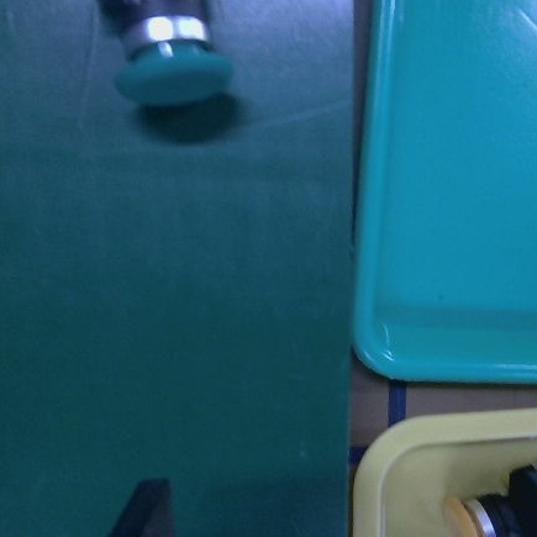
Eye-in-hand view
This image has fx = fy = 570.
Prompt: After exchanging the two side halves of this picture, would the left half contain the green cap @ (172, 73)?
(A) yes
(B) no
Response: B

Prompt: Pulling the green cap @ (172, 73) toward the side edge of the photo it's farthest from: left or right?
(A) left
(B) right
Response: B

